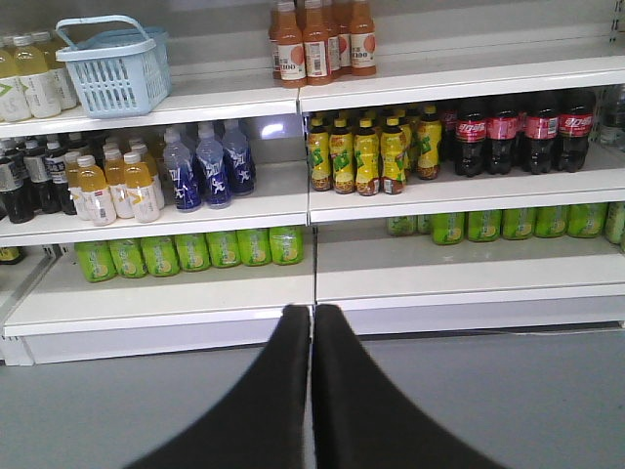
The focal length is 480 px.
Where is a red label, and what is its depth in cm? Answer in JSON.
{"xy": [573, 126], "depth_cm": 126.2}
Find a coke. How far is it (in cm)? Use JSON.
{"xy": [472, 112], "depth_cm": 129.2}
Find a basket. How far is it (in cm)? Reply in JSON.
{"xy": [118, 68], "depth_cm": 106.0}
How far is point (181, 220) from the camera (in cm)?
130.0
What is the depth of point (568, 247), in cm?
146.4
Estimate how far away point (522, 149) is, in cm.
134.6
